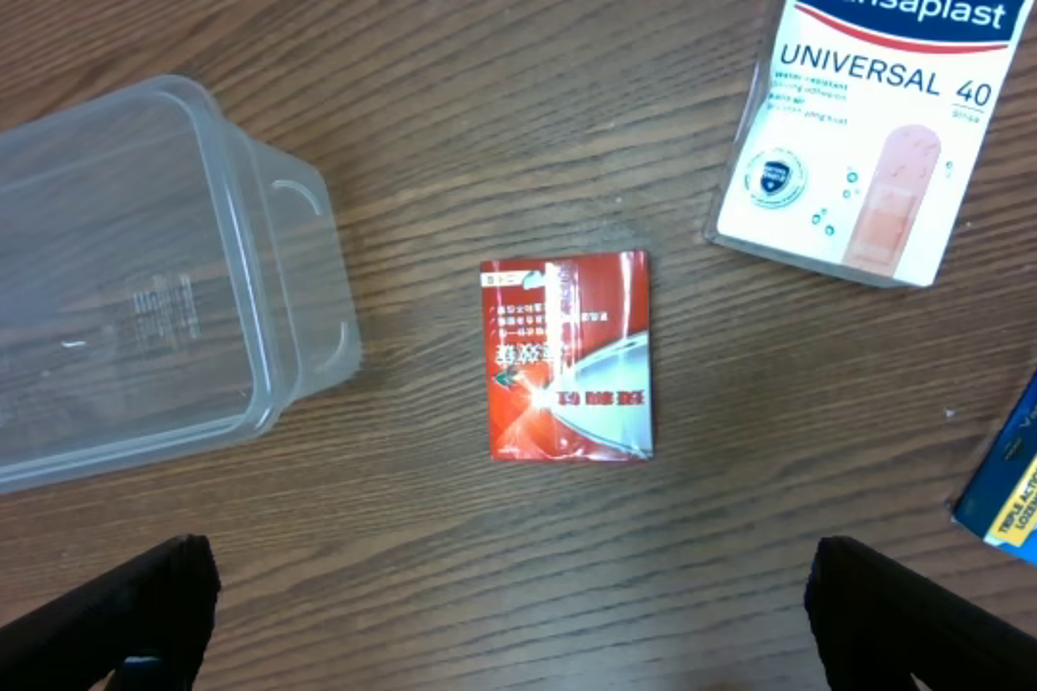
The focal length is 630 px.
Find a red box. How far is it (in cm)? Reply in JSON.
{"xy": [567, 306], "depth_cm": 25.9}
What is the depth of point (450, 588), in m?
0.315
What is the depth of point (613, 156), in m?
0.280
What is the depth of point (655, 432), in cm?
28.5
